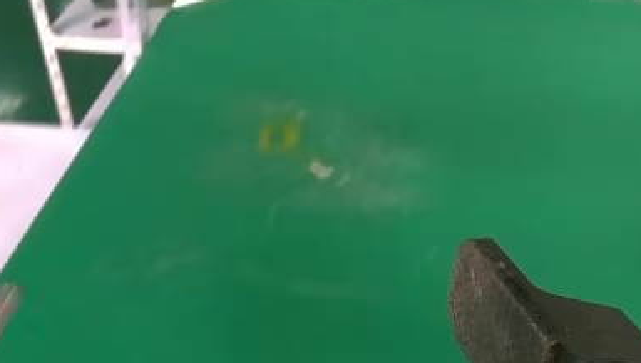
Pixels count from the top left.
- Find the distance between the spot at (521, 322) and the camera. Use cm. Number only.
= 13.4
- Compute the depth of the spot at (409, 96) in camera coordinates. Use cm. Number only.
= 68.5
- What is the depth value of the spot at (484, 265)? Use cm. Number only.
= 14.8
